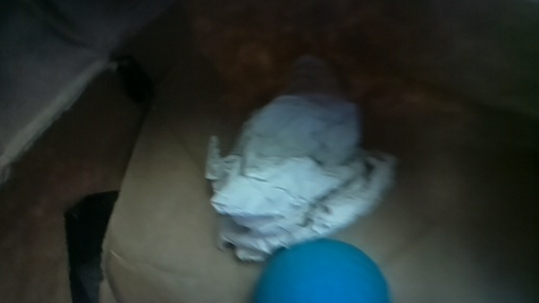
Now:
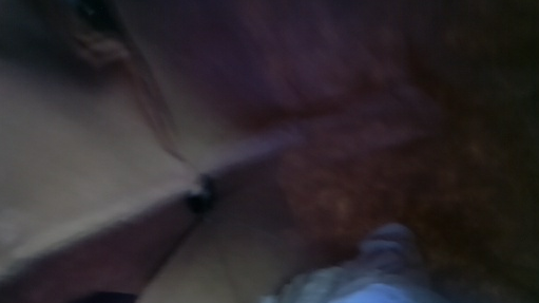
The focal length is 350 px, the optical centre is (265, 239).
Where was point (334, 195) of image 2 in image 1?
[253, 49]
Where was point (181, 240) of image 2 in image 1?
[138, 133]
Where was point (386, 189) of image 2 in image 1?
[294, 29]
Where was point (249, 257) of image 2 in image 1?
[199, 129]
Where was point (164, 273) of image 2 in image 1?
[133, 165]
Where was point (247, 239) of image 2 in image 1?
[193, 114]
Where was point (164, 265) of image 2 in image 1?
[131, 158]
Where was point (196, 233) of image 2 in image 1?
[148, 123]
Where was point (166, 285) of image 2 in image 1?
[138, 174]
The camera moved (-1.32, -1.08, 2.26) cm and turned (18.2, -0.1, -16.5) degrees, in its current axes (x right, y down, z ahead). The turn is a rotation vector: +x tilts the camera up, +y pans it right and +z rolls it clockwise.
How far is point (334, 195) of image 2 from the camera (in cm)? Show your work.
Same point in image 1: (253, 49)
Lens distortion: small
Corrected for the turn = (253, 49) rotated by (-18.2, 0.1, 16.5) degrees = (289, 178)
Shift in x = 289 - 334 = -45 px
Pixels from centre = 289 - 265 = 24 px
Depth = (focal length * move right - pixels from centre * move ahead) / shift = (350 * (-1.32) - 24 * 2.26) / (-45) = (-462 - 54.24) / (-45) = -516.24 / (-45) = 11.5 cm
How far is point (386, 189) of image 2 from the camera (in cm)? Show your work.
Same point in image 1: (294, 29)
Lens distortion: too large to triangulate
Depth by eye ~ 10.5 cm
